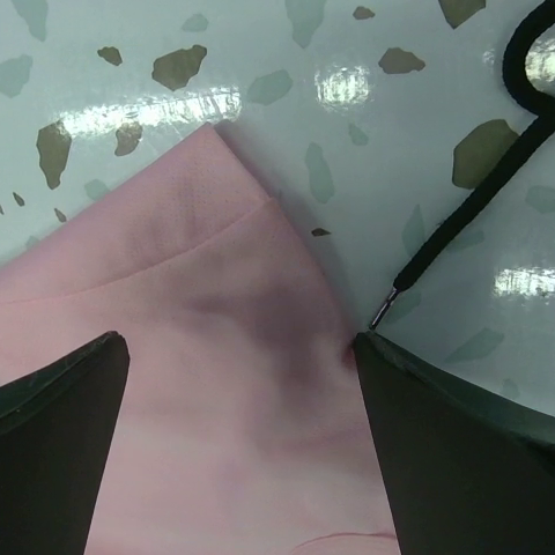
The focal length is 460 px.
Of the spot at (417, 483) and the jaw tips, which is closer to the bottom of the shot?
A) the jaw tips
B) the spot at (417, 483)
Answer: B
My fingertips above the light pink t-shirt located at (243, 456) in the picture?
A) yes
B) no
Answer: A
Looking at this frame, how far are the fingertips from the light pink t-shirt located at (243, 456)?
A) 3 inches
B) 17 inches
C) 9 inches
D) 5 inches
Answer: A
